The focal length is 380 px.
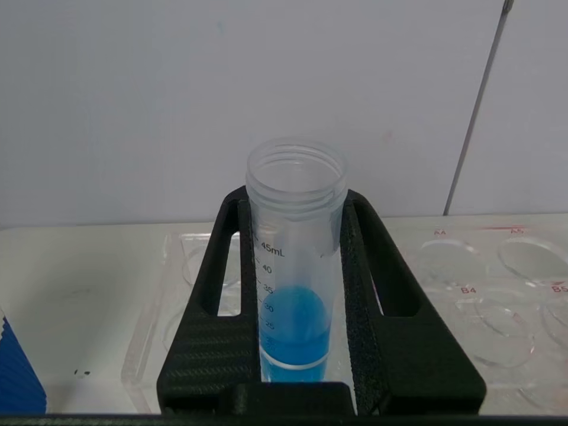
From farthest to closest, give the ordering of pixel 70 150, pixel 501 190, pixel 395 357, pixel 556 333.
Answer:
pixel 501 190 > pixel 70 150 > pixel 556 333 > pixel 395 357

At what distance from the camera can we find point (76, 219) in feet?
1.047

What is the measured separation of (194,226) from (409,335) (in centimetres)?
25.9

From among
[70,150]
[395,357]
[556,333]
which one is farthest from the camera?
[70,150]

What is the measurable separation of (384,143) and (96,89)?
0.658 ft

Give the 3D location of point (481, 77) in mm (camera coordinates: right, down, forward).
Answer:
(124, -85, 246)

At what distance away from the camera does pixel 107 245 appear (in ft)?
1.024

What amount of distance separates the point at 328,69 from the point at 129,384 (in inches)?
8.89

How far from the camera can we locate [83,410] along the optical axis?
0.688ft

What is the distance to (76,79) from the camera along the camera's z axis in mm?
242

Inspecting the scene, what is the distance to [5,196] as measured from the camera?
302mm

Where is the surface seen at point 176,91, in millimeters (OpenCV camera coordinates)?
(-71, -80, 248)

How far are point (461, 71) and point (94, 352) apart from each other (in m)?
0.292

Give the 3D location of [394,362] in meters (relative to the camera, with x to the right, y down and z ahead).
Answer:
(0.020, 0.027, 0.070)

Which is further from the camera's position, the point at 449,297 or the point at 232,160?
the point at 232,160

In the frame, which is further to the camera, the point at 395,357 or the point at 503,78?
the point at 503,78

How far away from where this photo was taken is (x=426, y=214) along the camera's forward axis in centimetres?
31.3

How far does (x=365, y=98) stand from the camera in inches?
9.95

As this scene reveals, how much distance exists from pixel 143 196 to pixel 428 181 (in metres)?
0.223

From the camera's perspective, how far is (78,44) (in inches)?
8.99

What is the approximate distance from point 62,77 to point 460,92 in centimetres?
26.0

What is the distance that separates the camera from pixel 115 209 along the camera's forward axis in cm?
31.1

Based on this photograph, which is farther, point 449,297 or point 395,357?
point 449,297
